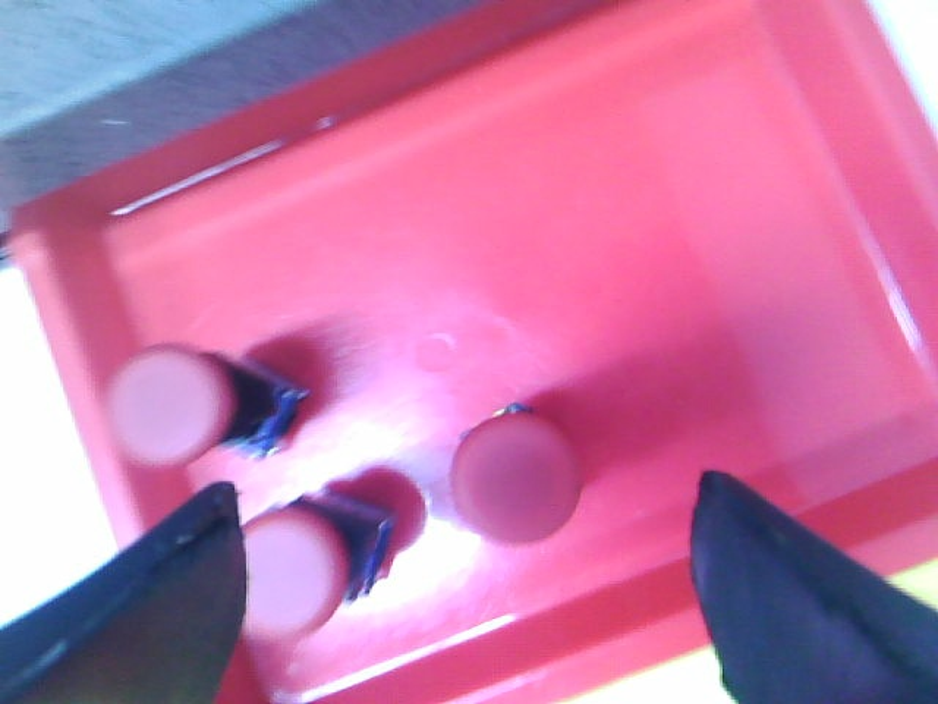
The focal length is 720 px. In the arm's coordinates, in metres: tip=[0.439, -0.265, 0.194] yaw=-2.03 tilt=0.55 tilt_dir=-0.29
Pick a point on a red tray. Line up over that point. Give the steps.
Red tray: pixel (650, 228)
Spot straight below the gripper: (514, 502)
Error right in the image ≈ 0.054 m
Error up in the image ≈ 0.105 m
Image right, in the arm's axes = (cos(yaw), sin(yaw)) = (cos(-2.03), sin(-2.03)) = (-0.443, -0.896)
Image up, in the arm's axes = (-sin(yaw), cos(yaw)) = (0.896, -0.443)
Move = error right * image right + error up * image up = 0.054 * (-0.443, -0.896) + 0.105 * (0.896, -0.443) = (0.070, -0.095) m
New position = tip + move = (0.439, -0.265) + (0.070, -0.095) = (0.509, -0.360) m
Distance to move = sqrt(0.070^2 + (-0.095)^2) = 0.118 m
Lined up to begin with (within 0.02 m)? 0.118 >= 0.02, so no
